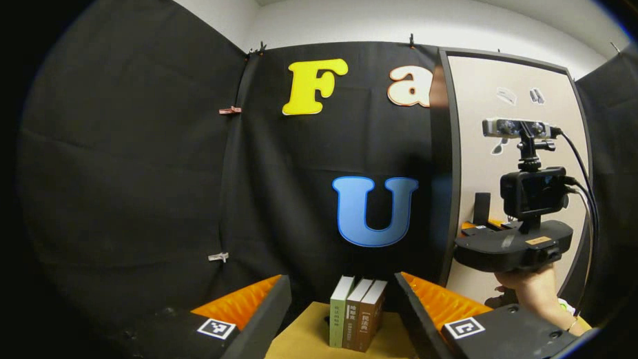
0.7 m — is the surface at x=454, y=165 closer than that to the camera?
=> yes
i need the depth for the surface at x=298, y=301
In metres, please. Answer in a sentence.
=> The distance between the lens and the surface at x=298, y=301 is 0.897 m.
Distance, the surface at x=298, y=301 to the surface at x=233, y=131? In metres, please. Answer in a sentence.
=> The 3D distance between the surface at x=298, y=301 and the surface at x=233, y=131 comes to 0.958 m.
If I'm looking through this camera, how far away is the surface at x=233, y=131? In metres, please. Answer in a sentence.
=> Relative to the camera, the surface at x=233, y=131 sits at a depth of 0.974 m.
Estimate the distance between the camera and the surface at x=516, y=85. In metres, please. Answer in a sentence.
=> The range from the camera to the surface at x=516, y=85 is 0.302 m.
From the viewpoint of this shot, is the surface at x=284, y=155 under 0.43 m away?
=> no
